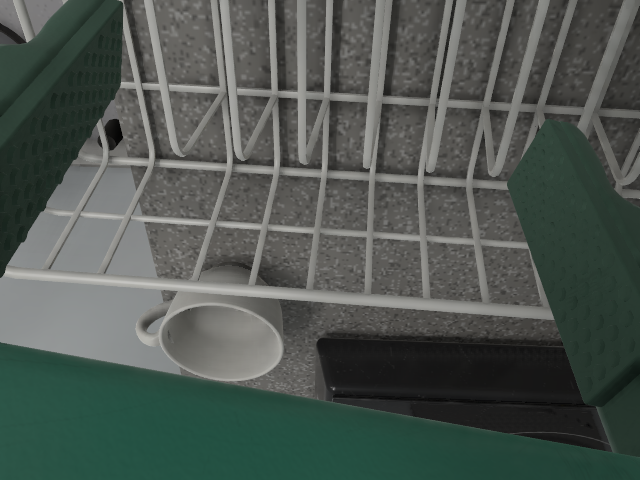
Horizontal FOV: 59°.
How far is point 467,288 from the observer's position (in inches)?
17.32

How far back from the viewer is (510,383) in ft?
1.437

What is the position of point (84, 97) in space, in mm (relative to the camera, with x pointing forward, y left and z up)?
(112, 47, 28)

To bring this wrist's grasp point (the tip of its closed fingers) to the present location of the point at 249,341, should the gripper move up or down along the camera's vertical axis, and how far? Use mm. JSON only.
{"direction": "down", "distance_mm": 114}

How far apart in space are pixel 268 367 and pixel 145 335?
0.300ft

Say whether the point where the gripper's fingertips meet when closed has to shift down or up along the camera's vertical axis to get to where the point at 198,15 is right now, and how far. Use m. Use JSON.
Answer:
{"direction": "up", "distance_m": 0.087}

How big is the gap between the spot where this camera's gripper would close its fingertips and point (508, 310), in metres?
0.179

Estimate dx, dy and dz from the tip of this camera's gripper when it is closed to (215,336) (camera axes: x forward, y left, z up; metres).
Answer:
(0.302, 0.086, -0.111)

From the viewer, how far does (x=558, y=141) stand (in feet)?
0.443

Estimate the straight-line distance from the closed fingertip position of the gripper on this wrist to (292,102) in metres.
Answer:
0.203

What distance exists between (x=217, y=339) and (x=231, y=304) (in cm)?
8.6

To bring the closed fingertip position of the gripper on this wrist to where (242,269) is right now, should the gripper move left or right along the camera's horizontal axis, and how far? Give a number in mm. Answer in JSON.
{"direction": "left", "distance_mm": 60}

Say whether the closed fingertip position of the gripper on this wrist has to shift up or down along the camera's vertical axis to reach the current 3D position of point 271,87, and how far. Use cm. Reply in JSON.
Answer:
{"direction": "up", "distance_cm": 5.5}

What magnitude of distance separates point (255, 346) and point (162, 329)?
3.14 inches

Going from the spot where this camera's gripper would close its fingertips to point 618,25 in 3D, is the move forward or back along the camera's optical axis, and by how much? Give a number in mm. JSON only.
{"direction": "forward", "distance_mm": 68}

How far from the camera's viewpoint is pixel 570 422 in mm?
443

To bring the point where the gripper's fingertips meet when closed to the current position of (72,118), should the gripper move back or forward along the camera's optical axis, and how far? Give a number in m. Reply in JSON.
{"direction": "back", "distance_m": 0.033}

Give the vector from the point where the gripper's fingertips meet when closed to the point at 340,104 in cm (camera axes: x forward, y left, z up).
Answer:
(19.6, -0.8, 4.7)

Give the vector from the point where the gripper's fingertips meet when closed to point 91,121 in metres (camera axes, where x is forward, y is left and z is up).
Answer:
(-0.019, 0.054, -0.009)

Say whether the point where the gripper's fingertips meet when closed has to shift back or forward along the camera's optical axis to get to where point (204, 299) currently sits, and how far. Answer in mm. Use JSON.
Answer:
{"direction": "forward", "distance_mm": 229}
